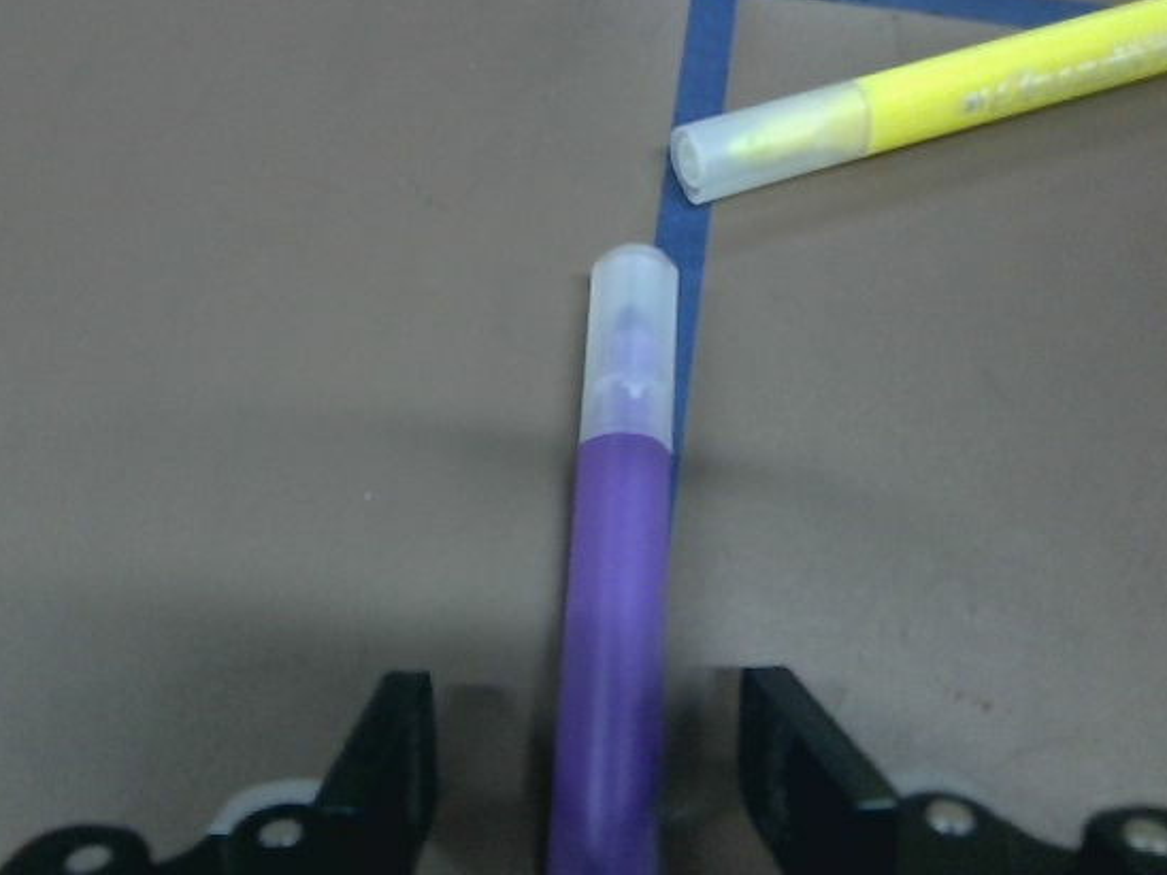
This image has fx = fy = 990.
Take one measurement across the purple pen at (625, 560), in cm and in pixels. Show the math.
True size ≈ 1.5 cm
Edge pixels: (571, 558), (664, 562)
Apparent size = sqrt((664 - 571)^2 + (562 - 558)^2) = 93 px
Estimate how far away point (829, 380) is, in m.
0.177
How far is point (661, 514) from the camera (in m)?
0.160
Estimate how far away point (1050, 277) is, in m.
0.185
